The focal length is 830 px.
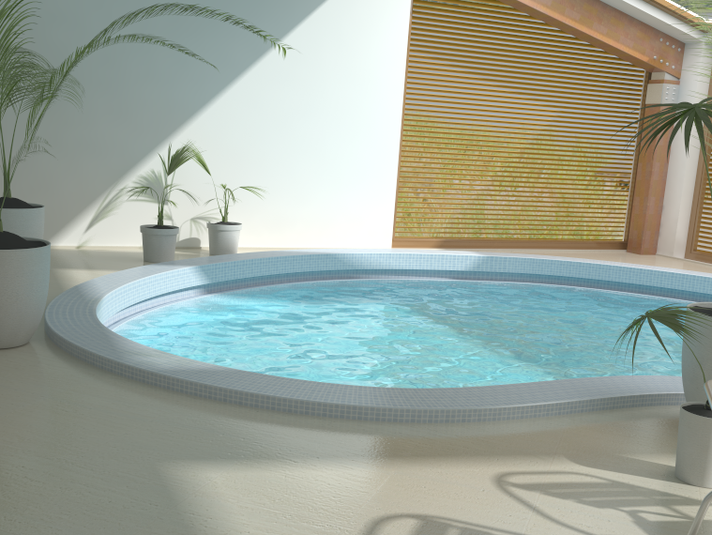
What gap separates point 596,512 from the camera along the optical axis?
3.38 m

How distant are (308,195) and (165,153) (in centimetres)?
187

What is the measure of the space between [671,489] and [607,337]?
4344 millimetres

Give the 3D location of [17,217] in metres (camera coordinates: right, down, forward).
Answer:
(-2.93, -0.44, 7.11)

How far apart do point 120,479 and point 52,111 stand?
671 centimetres

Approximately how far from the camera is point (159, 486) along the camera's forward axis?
329cm

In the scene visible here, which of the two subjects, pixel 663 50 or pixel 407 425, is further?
pixel 663 50

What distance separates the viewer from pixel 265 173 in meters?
10.2

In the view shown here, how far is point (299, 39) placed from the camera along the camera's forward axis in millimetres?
10120

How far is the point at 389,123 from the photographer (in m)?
10.8

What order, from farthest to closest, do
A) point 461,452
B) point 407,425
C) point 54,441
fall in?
point 407,425 > point 461,452 > point 54,441

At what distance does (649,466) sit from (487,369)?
8.34ft

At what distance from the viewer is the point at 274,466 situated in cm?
358

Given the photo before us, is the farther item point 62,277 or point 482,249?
point 482,249

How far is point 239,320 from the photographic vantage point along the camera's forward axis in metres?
7.49

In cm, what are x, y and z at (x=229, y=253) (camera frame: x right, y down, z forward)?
(-146, -16, 956)

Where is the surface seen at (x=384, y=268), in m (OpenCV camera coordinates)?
(0.34, 0.02, 10.25)

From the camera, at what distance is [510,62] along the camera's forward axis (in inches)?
472

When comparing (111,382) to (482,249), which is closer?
(111,382)

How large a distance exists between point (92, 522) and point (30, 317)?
2471 millimetres

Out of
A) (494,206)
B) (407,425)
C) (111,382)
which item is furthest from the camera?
(494,206)

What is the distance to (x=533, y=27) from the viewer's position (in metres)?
12.0

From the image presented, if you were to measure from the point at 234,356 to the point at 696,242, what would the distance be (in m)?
8.51
